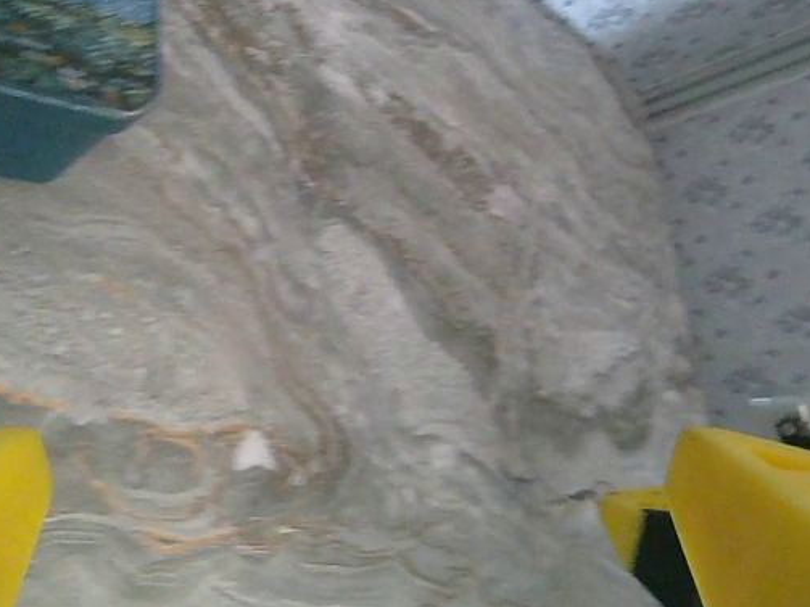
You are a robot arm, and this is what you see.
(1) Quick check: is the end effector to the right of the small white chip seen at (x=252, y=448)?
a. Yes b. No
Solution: a.
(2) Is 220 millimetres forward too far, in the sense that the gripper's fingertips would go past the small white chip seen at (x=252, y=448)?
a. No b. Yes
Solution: b.
